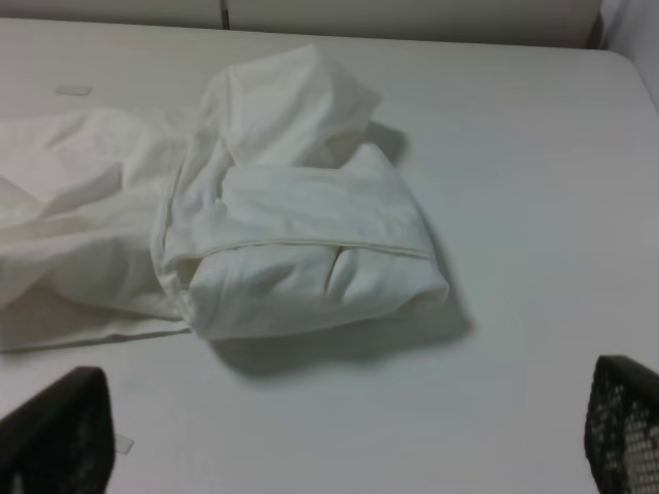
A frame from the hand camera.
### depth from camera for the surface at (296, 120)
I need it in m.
0.483 m or so.

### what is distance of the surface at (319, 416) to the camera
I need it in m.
I'd say 0.381 m.

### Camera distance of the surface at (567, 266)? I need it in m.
The surface at (567, 266) sits about 0.461 m away.

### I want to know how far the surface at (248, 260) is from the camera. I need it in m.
Around 0.363 m.

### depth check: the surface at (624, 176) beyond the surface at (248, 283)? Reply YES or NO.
YES.

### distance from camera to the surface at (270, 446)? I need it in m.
Roughly 0.368 m from the viewpoint.

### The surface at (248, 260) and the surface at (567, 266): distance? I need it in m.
About 0.245 m.

